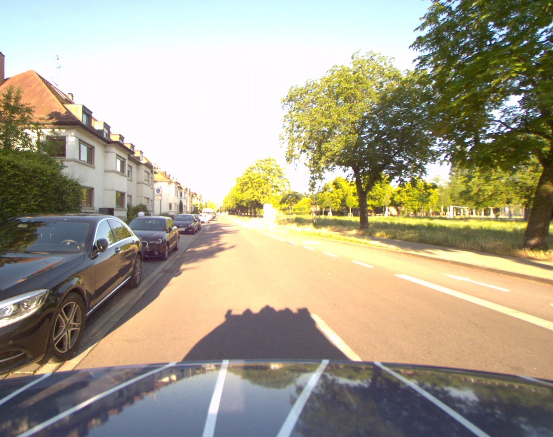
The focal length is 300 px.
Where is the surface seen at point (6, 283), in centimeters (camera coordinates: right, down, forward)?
(-266, 64, 250)

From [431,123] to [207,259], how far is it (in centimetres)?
1023

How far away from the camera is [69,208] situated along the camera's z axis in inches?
389

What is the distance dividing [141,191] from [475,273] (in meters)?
29.9

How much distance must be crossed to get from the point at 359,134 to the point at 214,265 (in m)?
12.1

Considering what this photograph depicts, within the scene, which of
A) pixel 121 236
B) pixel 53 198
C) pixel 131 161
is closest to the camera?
pixel 121 236

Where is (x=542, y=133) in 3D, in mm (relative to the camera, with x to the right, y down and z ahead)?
(9507, -3122, 12651)

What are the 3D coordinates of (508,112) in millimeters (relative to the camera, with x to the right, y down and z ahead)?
(8738, -4130, 13119)

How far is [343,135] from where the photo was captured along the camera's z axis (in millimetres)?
17861

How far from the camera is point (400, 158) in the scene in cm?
1786

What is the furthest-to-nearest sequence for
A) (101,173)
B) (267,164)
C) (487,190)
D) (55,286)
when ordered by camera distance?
(267,164)
(487,190)
(101,173)
(55,286)

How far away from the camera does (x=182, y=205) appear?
205ft

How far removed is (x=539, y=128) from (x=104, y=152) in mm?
24033

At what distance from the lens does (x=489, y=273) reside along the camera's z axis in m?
7.87

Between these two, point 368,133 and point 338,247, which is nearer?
point 338,247

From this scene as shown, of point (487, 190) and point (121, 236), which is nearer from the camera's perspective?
point (121, 236)

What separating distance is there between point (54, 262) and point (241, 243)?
40.2 ft

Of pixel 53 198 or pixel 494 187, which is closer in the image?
pixel 53 198

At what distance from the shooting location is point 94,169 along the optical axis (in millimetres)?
19307

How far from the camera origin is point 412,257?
10.4 meters

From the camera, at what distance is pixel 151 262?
30.6ft

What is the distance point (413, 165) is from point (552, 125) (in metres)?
7.96

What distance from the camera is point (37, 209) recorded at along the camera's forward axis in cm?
806
